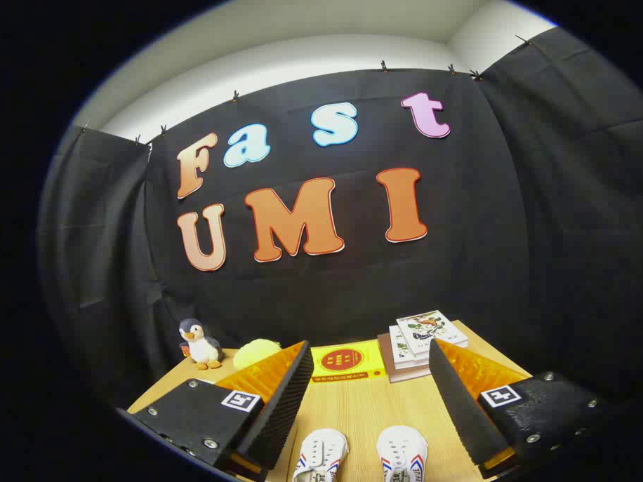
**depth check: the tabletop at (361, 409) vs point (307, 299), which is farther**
Point (307, 299)

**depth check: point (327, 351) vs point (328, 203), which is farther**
Point (328, 203)

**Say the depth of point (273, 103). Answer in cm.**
89.0 centimeters

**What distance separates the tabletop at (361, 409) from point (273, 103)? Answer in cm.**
132.5 centimeters

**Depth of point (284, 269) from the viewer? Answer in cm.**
89.8 centimeters

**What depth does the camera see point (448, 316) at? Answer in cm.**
78.1 centimeters

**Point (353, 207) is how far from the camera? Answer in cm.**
83.8 centimeters

